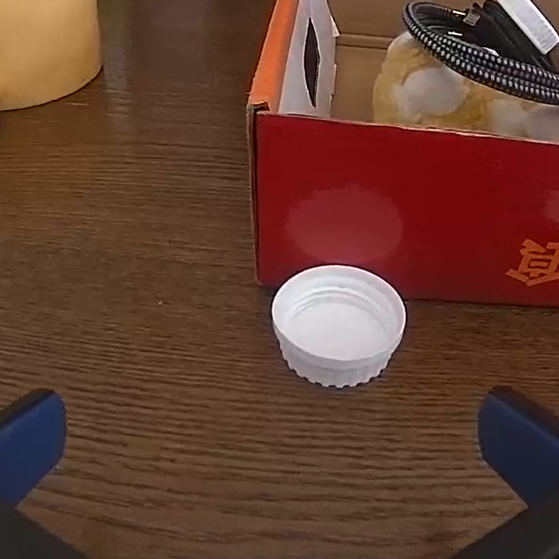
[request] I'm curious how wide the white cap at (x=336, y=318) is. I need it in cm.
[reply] 4.0
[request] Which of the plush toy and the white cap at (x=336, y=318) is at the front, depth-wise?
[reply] white cap
